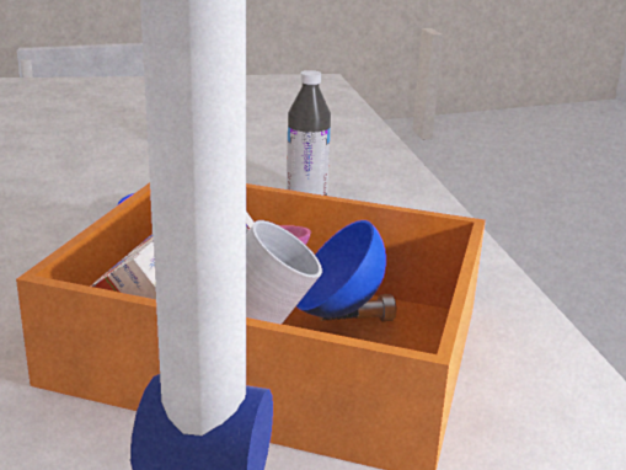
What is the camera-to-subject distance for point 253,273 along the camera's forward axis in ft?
2.363

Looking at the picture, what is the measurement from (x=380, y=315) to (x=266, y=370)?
243 millimetres

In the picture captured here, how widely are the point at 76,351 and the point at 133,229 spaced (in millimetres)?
203

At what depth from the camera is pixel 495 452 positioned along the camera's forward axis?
28.06 inches

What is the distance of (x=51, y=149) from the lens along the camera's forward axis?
1.386 m

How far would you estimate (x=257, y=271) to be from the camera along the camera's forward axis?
719 millimetres

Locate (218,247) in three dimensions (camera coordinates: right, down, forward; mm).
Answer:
(-49, 7, 402)

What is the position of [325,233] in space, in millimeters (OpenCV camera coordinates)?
(15, -2, 939)

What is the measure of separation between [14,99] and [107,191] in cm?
57.9

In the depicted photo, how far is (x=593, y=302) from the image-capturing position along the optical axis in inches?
106.38

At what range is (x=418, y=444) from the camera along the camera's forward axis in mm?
665

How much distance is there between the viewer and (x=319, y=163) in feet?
3.847

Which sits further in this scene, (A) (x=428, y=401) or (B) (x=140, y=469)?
(A) (x=428, y=401)

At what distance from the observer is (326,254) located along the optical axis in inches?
35.62

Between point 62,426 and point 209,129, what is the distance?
0.454 meters

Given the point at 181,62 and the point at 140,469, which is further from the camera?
the point at 140,469
